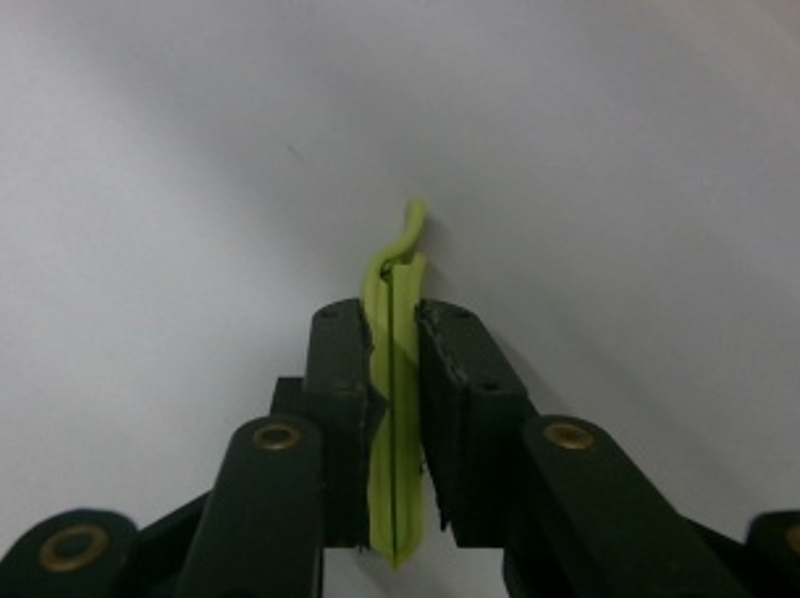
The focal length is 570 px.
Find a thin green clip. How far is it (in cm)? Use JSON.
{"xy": [394, 271], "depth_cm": 9.0}
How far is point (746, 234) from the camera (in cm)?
12.3
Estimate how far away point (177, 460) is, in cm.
10.8
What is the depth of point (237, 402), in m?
0.111
